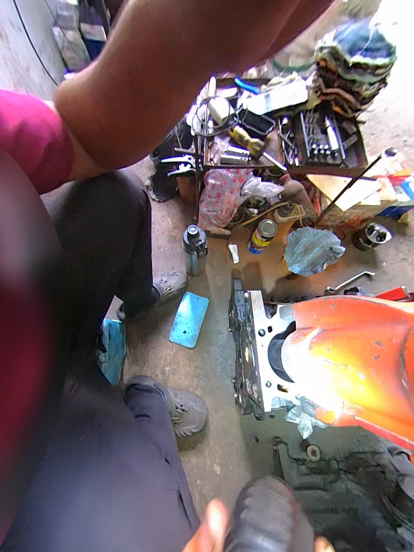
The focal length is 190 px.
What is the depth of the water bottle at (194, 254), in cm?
66.6
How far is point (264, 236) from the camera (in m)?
0.72
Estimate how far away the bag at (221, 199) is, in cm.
76.5
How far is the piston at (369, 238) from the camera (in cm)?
81.6
